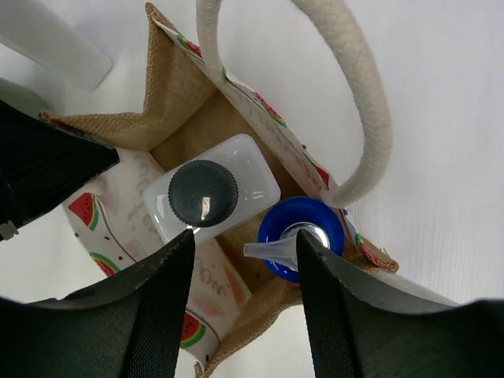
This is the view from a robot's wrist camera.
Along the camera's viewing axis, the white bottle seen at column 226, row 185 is 16 centimeters out.
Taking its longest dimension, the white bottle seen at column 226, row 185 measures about 7 centimeters.
